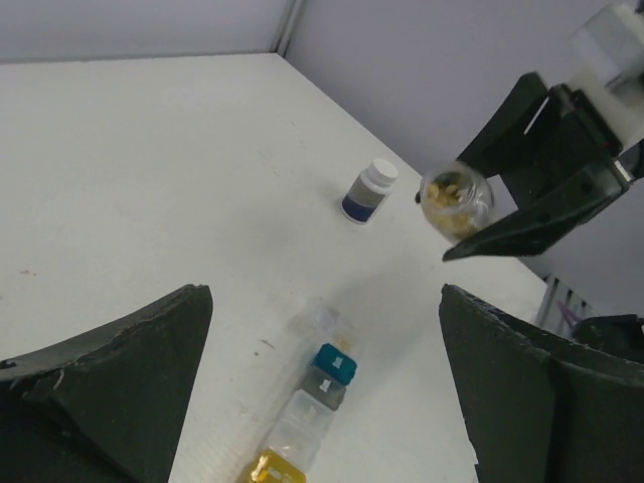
### Length of the straight line joining pixel 197,47 and the white cap @ 381,170? Report lengths in centimetres. Answer in a sentence.
As the crow flies, pixel 197,47 to the white cap @ 381,170 is 43.9 cm.

### How far is pixel 225,176 from me, looking through this camera? Report lengths in centimetres. Answer in a sentence.
Pixel 225,176 appears at a camera distance of 50.9 cm.

### What's the camera depth reading for pixel 135,123? Report lengths in centimetres. Answer in a sentence.
Pixel 135,123 has a depth from the camera of 50.1 cm.

### I want to know how far pixel 306,121 is from the camera. Report lengths in centimetres. Answer in a sentence.
Pixel 306,121 is at a depth of 68.9 cm.

### What's the range from the camera to the white cap @ 381,170? Report lengths in centimetres. Answer in a sentence.
From where the picture was taken, the white cap @ 381,170 is about 51.4 cm away.

### what depth is pixel 551,348 at
Report lengths in centimetres. Answer in a sentence.
Judging by eye, pixel 551,348 is 8.5 cm from the camera.

